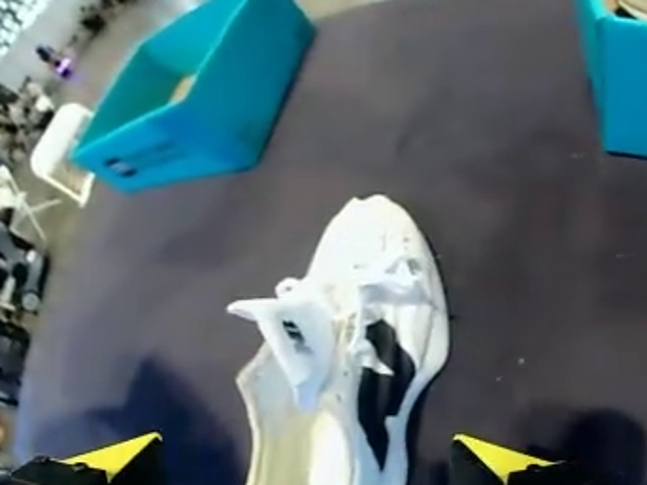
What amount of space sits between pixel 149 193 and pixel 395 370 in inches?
22.00

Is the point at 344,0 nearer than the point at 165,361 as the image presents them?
No

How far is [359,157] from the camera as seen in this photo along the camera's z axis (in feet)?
1.39

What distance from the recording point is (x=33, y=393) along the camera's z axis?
0.65m

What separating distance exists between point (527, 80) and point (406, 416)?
35.1cm

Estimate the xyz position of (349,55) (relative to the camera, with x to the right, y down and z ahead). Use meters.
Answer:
(0.039, -0.268, 0.523)

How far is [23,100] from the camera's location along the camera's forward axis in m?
4.51

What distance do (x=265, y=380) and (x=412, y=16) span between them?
52.1 cm

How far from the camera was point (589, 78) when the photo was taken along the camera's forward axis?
31.9 cm

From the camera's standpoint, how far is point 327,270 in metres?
0.29

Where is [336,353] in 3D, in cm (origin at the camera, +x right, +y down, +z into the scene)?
(0.8, 6.3, 22.0)

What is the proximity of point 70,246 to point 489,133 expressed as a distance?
859mm

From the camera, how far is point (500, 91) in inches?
14.47

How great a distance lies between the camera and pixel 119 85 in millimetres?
686

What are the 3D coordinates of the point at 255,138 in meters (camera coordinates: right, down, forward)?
(-0.088, -0.138, 0.508)

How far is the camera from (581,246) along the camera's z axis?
0.871 ft

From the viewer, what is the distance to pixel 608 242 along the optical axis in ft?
0.83

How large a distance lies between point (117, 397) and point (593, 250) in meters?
0.58

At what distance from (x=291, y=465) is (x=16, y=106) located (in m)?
6.65

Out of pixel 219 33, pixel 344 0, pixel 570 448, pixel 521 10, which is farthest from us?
pixel 344 0

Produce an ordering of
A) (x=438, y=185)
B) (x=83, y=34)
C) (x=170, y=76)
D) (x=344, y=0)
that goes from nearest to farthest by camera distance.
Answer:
(x=438, y=185)
(x=170, y=76)
(x=344, y=0)
(x=83, y=34)

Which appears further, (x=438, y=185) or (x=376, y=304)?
(x=438, y=185)

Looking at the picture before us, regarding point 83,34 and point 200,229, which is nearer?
point 200,229
